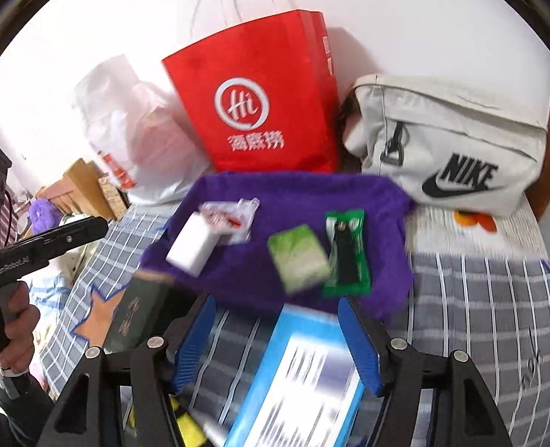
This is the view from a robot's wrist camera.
Depth check: which is nearer the camera, the spot at (x=153, y=102) or the spot at (x=396, y=77)? Tell me briefly. Answer: The spot at (x=396, y=77), I think.
Given 10 centimeters, is the spot at (x=141, y=96) nearer the camera than that? Answer: Nope.
From where the camera is, is the spot at (x=299, y=373) the more distant one compared to the spot at (x=304, y=191)? Answer: Nope.
Say which is nearer to the lens: the spot at (x=368, y=414) or the spot at (x=259, y=70). Answer in a sentence. Answer: The spot at (x=368, y=414) is in front.
If you measured straight from the spot at (x=259, y=70) to the spot at (x=396, y=77) with a ruler, what would you get? Report lengths in centimeters. Tell me briefly. Answer: About 17.5 centimeters, straight-line.
